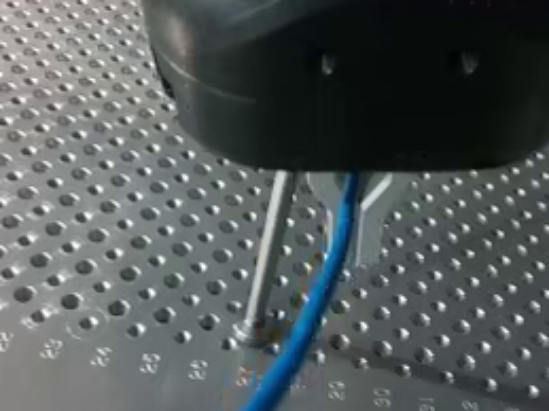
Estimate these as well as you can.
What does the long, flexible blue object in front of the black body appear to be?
It appears to be a cable or cord.
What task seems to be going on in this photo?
Working with a rod on a perforated board
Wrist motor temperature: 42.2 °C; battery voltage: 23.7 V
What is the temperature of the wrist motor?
The wrist motor temperature is 42.2 °C.
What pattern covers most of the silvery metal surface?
It is covered with rows of small round holes.
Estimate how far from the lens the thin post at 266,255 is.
About 249 mm
